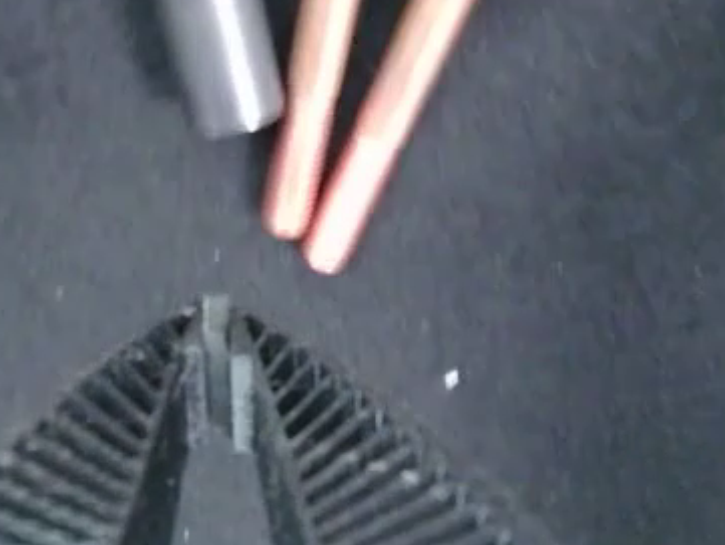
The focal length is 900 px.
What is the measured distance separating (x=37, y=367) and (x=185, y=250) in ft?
0.143

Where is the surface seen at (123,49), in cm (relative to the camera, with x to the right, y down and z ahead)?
(-4.6, -4.3, 17.2)

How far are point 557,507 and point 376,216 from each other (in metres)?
0.087

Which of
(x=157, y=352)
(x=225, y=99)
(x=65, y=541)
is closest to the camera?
(x=65, y=541)

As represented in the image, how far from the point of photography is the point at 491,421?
0.212 m

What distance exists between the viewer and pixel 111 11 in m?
0.169

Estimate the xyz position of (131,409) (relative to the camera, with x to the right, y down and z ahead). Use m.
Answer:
(-0.026, 0.016, 0.104)

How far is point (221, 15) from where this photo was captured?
159 millimetres

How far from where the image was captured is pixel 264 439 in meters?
0.108

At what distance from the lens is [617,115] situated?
0.596ft

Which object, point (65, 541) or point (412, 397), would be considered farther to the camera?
point (412, 397)

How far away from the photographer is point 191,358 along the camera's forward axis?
11.6 centimetres

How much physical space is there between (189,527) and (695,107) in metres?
0.147

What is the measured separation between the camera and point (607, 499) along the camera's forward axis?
0.222 meters

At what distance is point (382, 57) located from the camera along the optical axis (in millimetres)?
175

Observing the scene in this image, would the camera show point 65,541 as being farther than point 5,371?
No

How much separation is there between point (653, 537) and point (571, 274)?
75 millimetres

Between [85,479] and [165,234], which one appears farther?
[165,234]

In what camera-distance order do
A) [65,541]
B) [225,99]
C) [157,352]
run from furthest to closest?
1. [225,99]
2. [157,352]
3. [65,541]

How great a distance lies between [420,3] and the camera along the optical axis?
166 millimetres

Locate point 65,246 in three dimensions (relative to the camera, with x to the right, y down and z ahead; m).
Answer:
(-0.062, -0.005, 0.188)

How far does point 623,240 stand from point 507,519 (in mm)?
112
